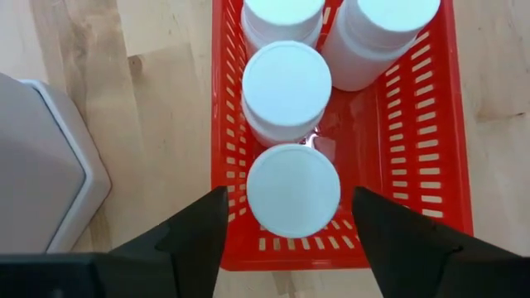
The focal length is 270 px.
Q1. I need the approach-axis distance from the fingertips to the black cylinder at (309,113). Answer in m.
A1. not in view

Q2. Estimate the camera's range to the basket at (451,141). Answer in m.
A2. 0.124

